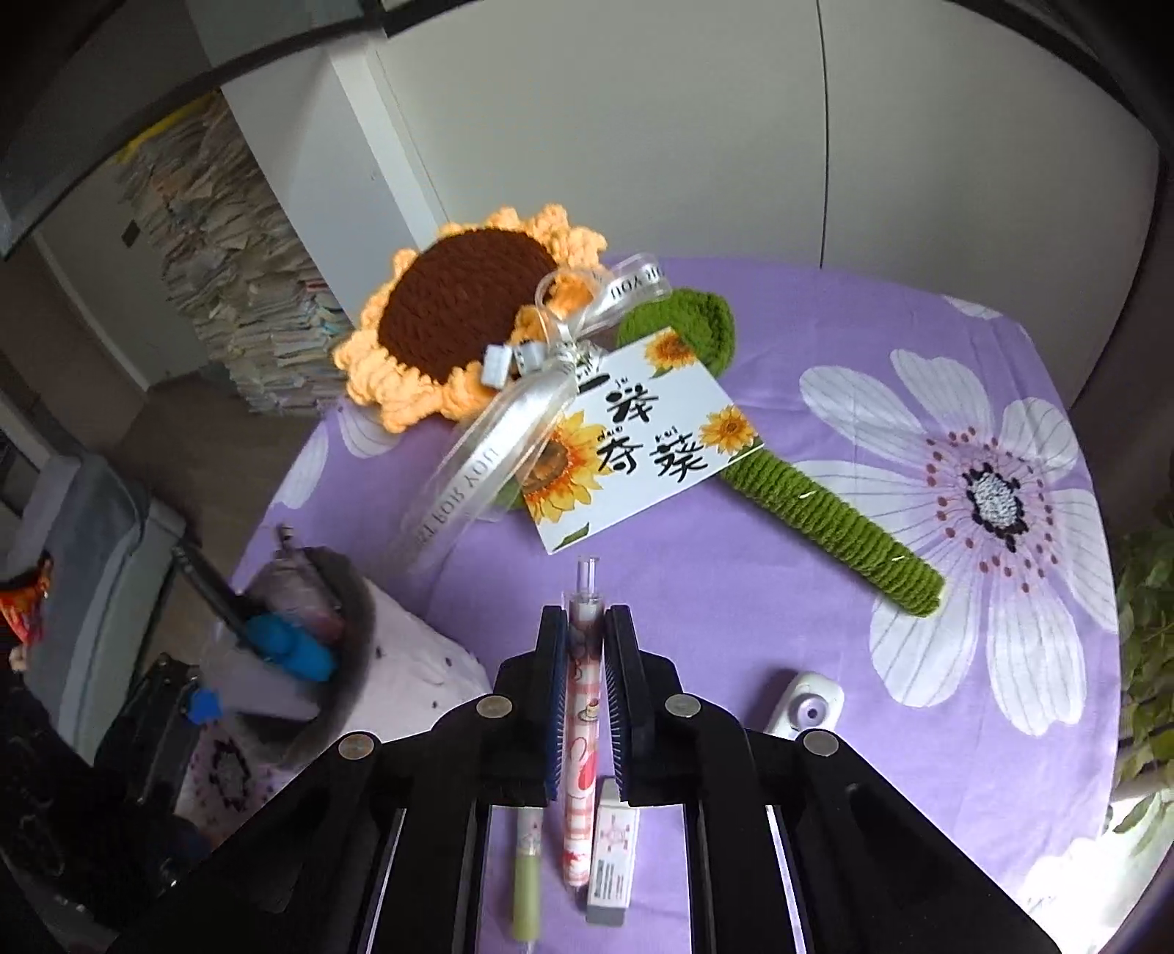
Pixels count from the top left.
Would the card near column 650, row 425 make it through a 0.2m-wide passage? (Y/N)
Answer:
Y
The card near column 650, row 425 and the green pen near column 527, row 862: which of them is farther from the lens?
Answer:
the card
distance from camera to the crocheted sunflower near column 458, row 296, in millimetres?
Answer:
approximately 242mm
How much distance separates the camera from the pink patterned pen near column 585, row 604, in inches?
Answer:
approximately 4.6in
